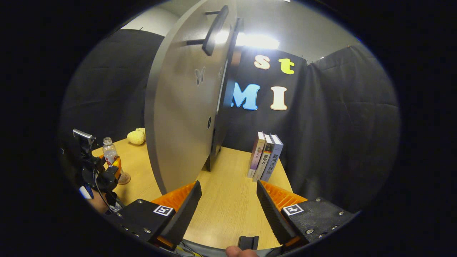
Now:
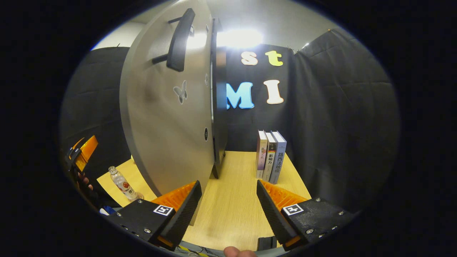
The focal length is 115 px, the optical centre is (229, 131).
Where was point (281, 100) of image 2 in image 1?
[285, 107]
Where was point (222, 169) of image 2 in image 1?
[215, 163]
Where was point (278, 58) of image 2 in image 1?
[290, 67]
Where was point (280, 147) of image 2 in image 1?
[276, 149]
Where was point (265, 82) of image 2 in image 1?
[272, 88]
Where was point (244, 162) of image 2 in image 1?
[237, 160]
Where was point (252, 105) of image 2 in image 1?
[255, 108]
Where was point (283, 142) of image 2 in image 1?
[280, 144]
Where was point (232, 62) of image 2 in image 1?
[245, 63]
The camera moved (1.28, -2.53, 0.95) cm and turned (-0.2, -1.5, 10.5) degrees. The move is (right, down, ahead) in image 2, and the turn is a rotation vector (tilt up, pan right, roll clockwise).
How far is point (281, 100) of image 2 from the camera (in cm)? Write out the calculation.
In image 1: (285, 107)
Lens distortion: too large to triangulate
Estimated depth ≈ 91.3 cm
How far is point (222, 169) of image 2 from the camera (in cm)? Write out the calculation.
In image 1: (215, 163)
Lens distortion: too large to triangulate
Estimated depth ≈ 57.6 cm
